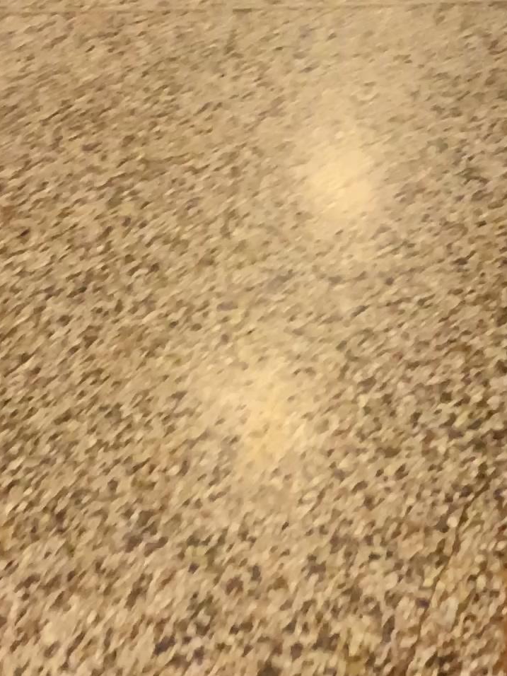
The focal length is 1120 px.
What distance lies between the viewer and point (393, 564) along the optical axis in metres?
1.71

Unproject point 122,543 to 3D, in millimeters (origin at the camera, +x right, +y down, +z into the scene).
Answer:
(-211, 333, 1812)

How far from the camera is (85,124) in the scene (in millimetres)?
2950

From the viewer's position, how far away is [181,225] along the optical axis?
8.25 ft

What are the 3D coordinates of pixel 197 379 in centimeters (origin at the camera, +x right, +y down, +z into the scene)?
(-11, 8, 210)

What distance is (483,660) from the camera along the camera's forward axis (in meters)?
1.56

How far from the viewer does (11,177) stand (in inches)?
109

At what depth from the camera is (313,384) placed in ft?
6.73

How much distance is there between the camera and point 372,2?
333cm

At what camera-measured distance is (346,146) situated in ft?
8.88

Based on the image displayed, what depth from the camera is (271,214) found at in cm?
251

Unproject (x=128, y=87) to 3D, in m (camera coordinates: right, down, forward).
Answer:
(-0.34, -0.69, 3.09)
